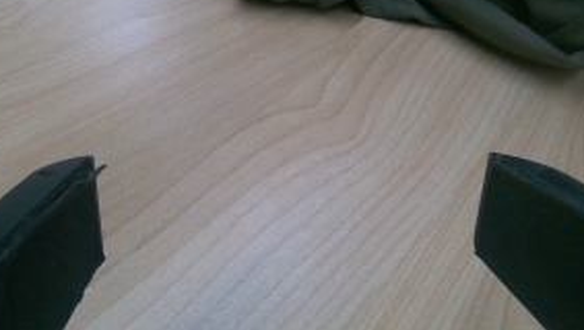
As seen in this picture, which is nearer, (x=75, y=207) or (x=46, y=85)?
(x=75, y=207)

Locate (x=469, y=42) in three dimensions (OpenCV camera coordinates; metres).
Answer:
(0.103, -0.072, 0.273)

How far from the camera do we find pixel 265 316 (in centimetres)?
15.3

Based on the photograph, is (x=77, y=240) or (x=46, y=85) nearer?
(x=77, y=240)

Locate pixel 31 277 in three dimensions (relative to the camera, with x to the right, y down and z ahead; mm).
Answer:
(-40, 17, 66)

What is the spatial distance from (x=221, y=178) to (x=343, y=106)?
0.245ft

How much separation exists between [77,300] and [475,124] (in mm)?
203

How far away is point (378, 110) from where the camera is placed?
0.738ft

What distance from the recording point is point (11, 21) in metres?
0.22

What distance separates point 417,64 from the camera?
25.2cm

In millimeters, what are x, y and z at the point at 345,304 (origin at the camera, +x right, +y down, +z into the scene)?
(18, 49, 162)

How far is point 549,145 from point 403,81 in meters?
0.07

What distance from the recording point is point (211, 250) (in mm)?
164

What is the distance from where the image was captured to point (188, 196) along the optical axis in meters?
0.18

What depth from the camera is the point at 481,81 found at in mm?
252

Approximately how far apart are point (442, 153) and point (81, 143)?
16.1cm

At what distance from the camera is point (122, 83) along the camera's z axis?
0.21m

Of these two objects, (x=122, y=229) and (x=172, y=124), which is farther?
(x=172, y=124)

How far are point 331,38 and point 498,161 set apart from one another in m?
0.18

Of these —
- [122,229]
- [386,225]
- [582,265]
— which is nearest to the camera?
[582,265]

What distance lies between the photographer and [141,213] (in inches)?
6.61

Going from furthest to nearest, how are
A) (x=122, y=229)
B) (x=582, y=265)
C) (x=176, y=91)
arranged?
(x=176, y=91) > (x=122, y=229) > (x=582, y=265)

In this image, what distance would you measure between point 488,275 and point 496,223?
9.4 centimetres
